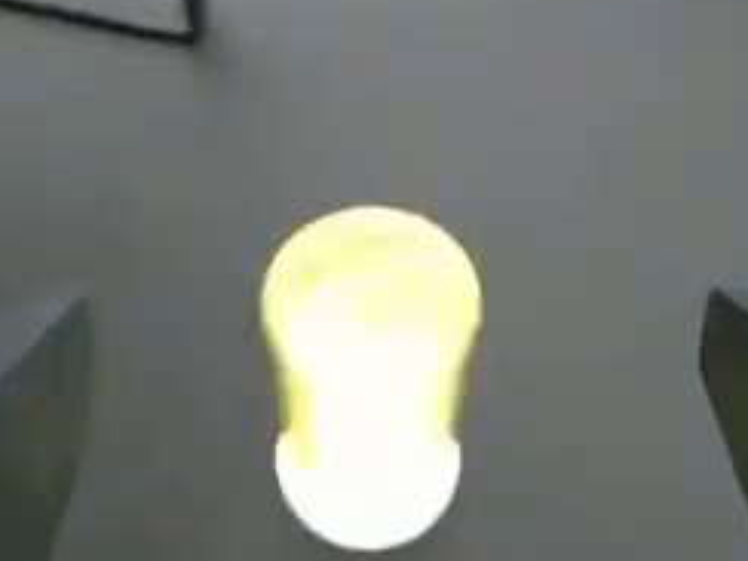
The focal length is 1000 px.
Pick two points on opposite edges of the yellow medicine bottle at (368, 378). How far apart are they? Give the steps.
True span ≈ 2.3 cm
Endpoints: (274, 378), (464, 378)
Span in the image = 464 - 274 = 190 px
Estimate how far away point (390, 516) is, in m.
0.146
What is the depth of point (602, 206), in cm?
18.3
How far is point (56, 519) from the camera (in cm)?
9.6
